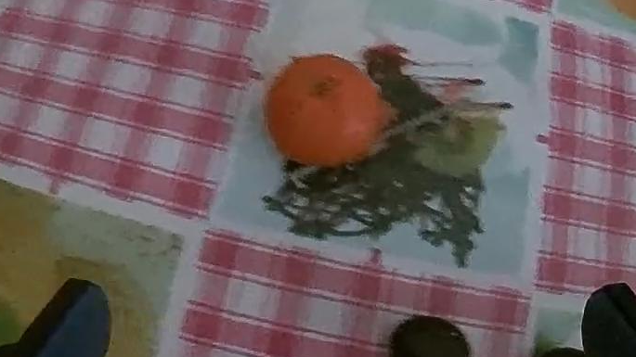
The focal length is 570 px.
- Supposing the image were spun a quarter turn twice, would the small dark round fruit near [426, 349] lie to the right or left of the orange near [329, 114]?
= left
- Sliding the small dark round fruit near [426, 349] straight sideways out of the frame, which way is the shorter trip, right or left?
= right
